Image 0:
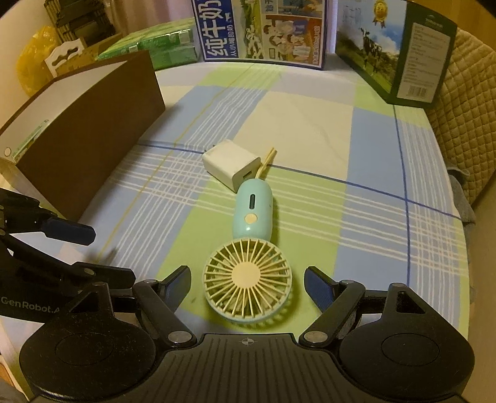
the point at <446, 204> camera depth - 209 mm.
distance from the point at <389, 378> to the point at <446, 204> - 280 mm.
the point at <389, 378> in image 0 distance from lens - 36 mm.
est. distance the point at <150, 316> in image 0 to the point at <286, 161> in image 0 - 229 mm.
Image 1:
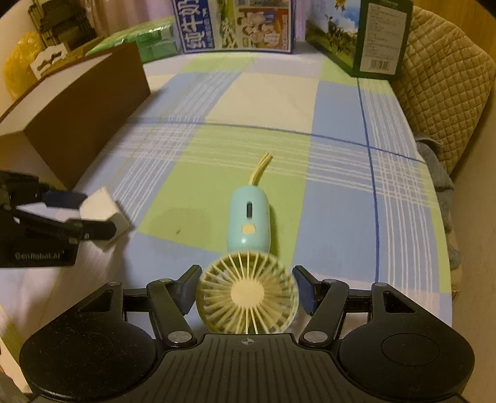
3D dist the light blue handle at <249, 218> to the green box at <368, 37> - 414 mm.
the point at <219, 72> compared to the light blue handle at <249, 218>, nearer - The light blue handle at <249, 218>.
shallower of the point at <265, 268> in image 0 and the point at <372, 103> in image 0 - The point at <265, 268> in image 0.
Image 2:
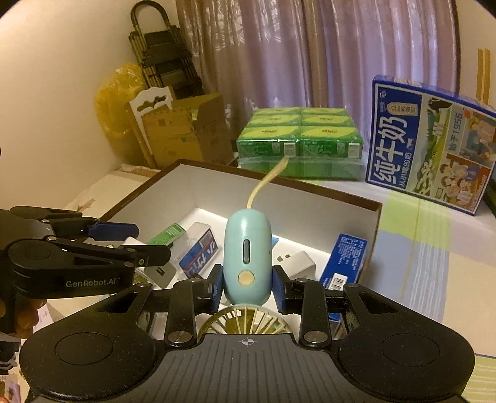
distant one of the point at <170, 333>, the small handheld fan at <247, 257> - The small handheld fan at <247, 257>.
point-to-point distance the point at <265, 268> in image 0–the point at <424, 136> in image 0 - 338 mm.
